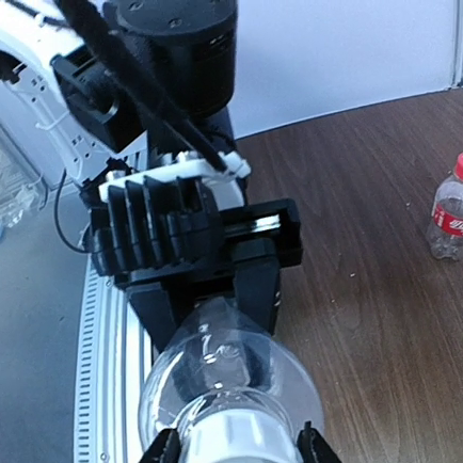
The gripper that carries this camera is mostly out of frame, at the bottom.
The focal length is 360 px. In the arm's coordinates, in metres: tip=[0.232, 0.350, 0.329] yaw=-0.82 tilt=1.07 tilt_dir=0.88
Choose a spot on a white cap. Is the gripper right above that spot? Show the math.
White cap: at (241, 459)
Going straight down, the gripper lands at: (239, 447)
Offset right in the picture ≈ 0.006 m
Offset up in the picture ≈ -0.005 m
Picture right, in the arm's axes = (cos(yaw), sin(yaw)) = (cos(-0.82), sin(-0.82)) = (0.682, -0.731)
Picture up, in the arm's axes = (-sin(yaw), cos(yaw)) = (0.731, 0.682)
Move = offset right × picture right + offset up × picture up = 0.006 × (0.682, -0.731) + (-0.005) × (0.731, 0.682) = (0.000, -0.008) m
Goal = tip + move = (0.232, 0.350) + (0.000, -0.008) = (0.232, 0.342) m
Distance to move = √(0.000² + (-0.008)²) = 0.008 m
Lined up (within 0.02 m)? 0.008 < 0.02, so yes
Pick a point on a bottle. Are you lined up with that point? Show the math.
Bottle: at (459, 197)
Going straight down, the gripper lands at: (239, 447)
Offset right in the picture ≈ 0.211 m
Offset up in the picture ≈ 0.247 m
Picture right, in the arm's axes = (cos(yaw), sin(yaw)) = (cos(-0.82), sin(-0.82)) = (0.682, -0.731)
Picture up, in the arm's axes = (-sin(yaw), cos(yaw)) = (0.731, 0.682)
Move = offset right × picture right + offset up × picture up = 0.211 × (0.682, -0.731) + 0.247 × (0.731, 0.682) = (0.324, 0.014) m
Goal = tip + move = (0.232, 0.350) + (0.324, 0.014) = (0.556, 0.364) m
Distance to move = √(0.324² + 0.014²) = 0.324 m
Lined up (within 0.02 m)? 0.324 ≥ 0.02, so no
